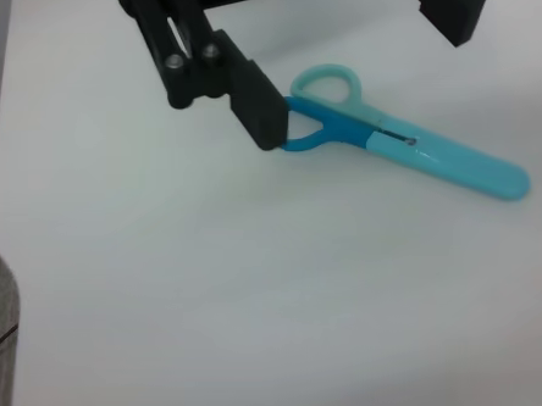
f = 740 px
Determine whether the spot at pixel (357, 320) or the spot at pixel (158, 231) is closer to the camera. the spot at pixel (357, 320)
Depth check: which is nearer the camera, the spot at pixel (177, 234) or the spot at pixel (493, 216)? the spot at pixel (493, 216)
Could you work out the distance between the spot at pixel (177, 234) and the spot at pixel (366, 220)? 8.6 centimeters
Along the viewing direction, how far away is the spot at pixel (162, 306)? 31.3 centimeters
Please report the distance between the lens and the spot at pixel (366, 220). 30.3 centimeters
Please report the distance between the lens and the spot at pixel (195, 249). 32.4 centimeters
